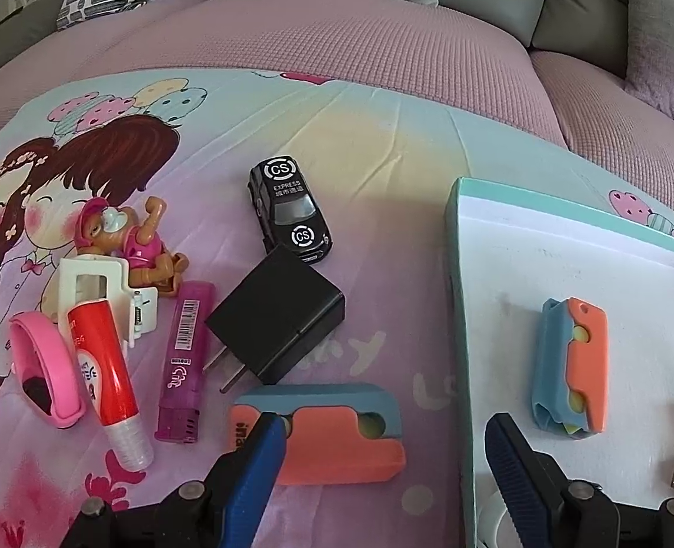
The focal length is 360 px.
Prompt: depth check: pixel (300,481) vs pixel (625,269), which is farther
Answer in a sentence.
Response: The more distant is pixel (625,269).

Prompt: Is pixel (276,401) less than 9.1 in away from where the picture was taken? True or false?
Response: True.

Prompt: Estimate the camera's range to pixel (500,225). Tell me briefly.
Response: Depth: 8.3 in.

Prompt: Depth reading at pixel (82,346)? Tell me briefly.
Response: Estimated at 4.9 in.

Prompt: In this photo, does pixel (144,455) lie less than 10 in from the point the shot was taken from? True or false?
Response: True.

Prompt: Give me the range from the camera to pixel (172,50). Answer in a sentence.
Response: The depth is 15.5 in.

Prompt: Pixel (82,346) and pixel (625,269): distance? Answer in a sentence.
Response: They're about 12.9 in apart.

